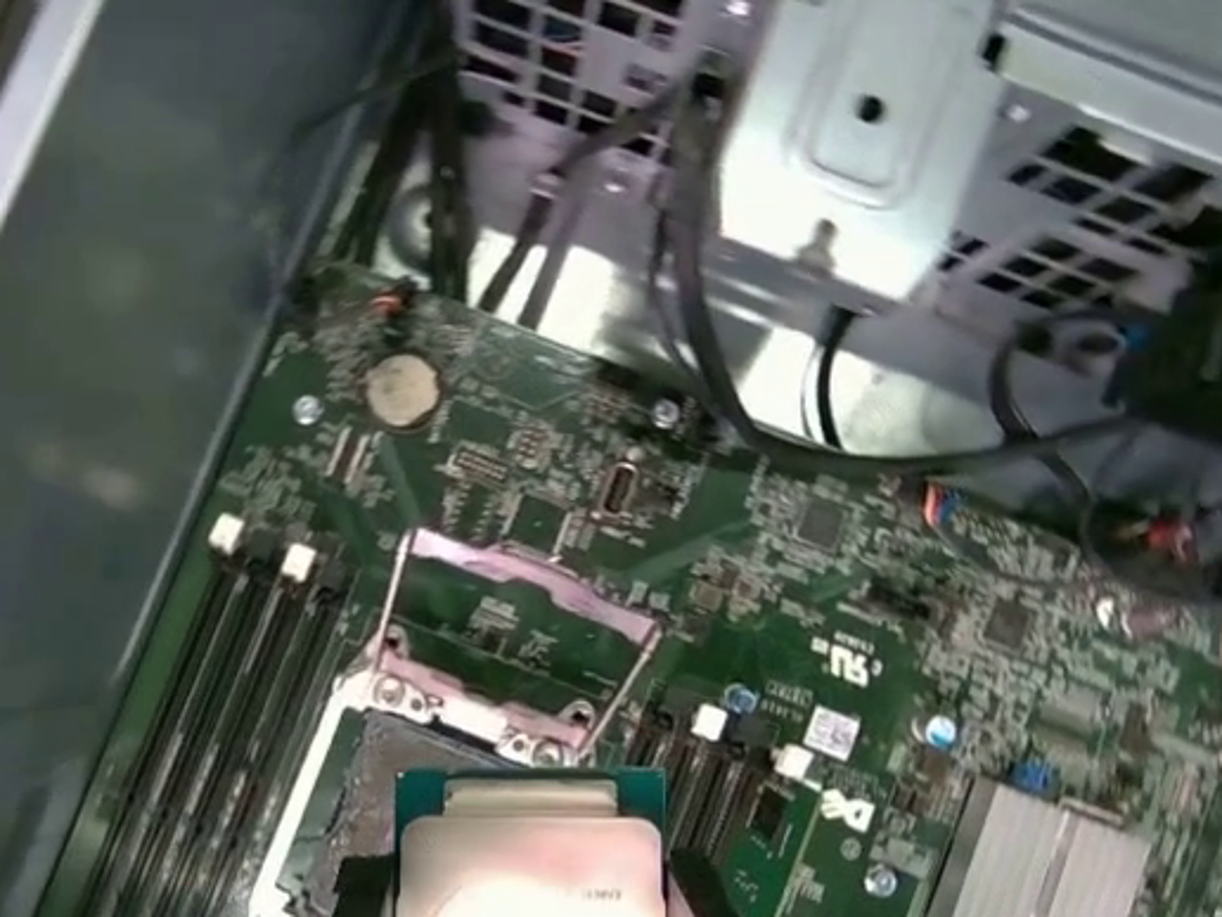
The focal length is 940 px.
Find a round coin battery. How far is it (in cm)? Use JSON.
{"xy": [401, 392], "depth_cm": 26.0}
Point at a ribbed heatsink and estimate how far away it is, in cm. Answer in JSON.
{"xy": [1038, 866], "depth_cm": 24.4}
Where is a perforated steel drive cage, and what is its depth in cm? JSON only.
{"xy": [908, 79], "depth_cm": 18.8}
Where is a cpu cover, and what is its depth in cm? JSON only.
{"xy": [529, 581], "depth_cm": 26.1}
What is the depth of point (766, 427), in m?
0.272
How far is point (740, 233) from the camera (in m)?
0.185
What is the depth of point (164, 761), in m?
0.257
